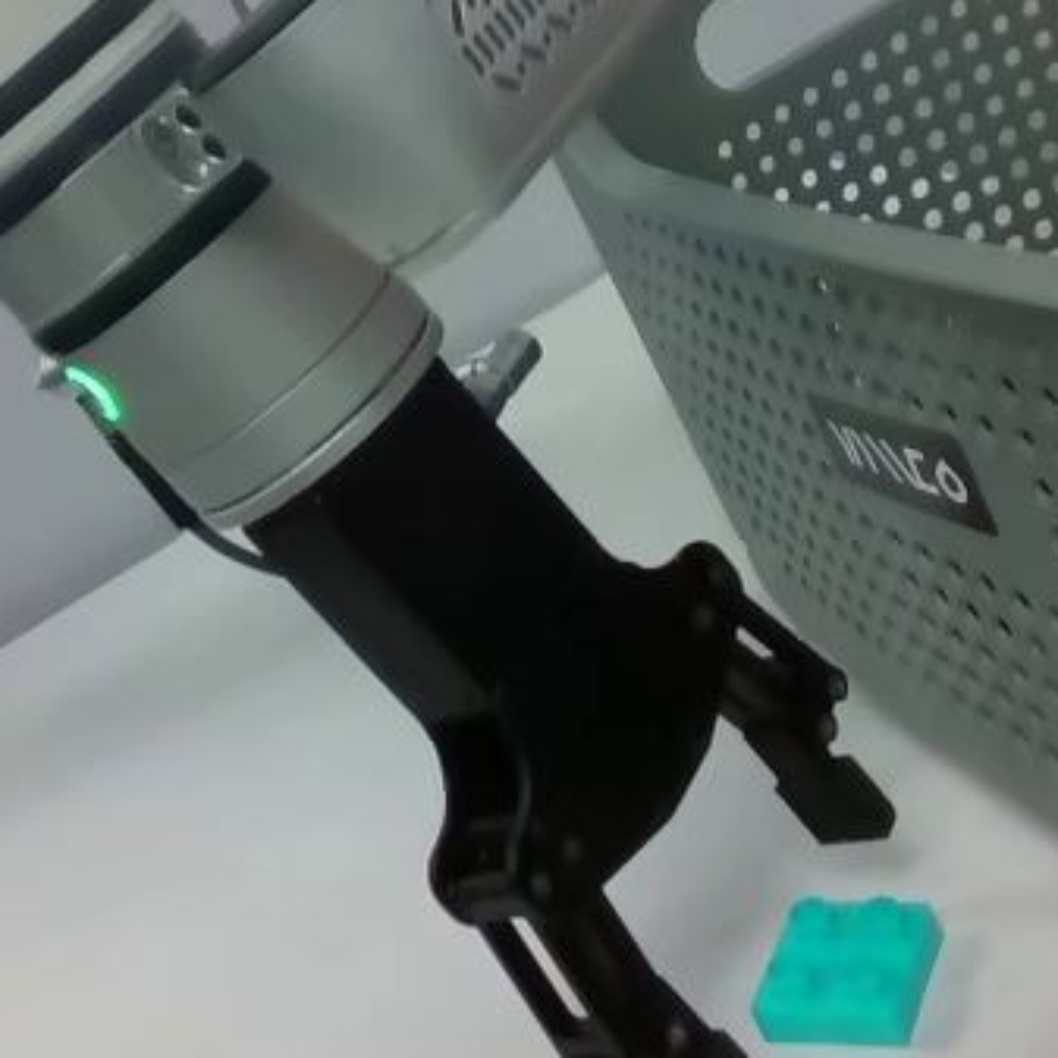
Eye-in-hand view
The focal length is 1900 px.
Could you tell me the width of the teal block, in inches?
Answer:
1.3
